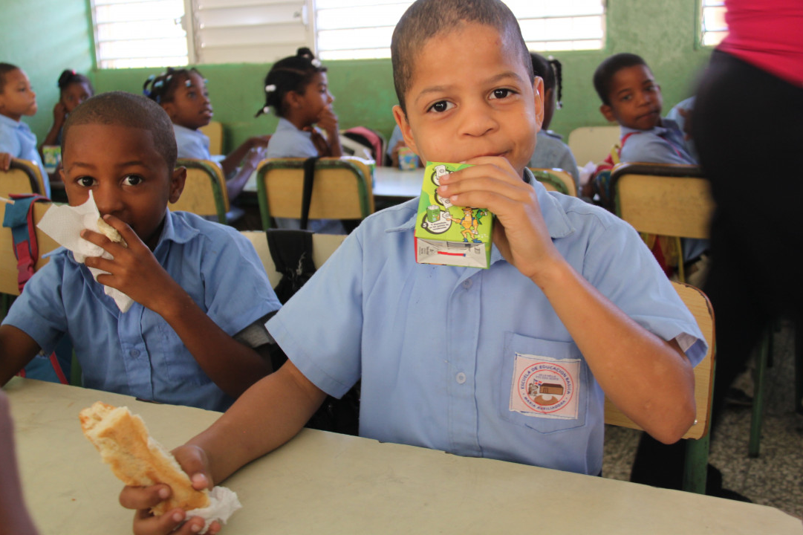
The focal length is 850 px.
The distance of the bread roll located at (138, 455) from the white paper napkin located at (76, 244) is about 42 cm.
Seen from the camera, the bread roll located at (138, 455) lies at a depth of 64 cm.
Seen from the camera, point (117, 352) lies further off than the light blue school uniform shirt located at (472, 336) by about 23 cm.
